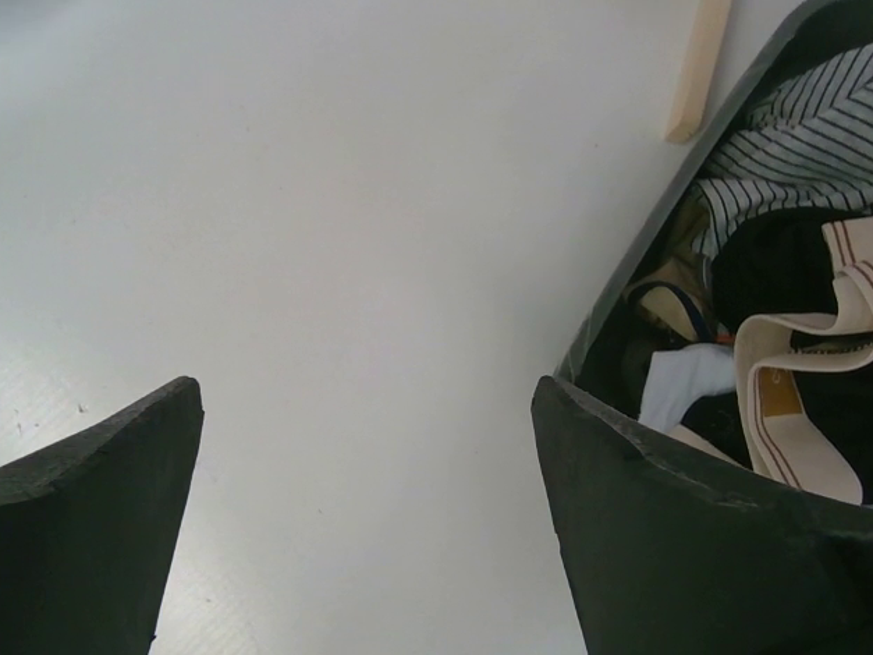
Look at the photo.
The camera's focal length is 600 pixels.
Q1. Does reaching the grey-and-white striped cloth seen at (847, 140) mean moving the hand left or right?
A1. Right

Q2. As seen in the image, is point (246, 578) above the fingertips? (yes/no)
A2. No

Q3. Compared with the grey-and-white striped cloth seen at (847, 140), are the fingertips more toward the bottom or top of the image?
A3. Bottom

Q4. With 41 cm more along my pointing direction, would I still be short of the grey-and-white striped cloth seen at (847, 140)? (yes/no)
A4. No

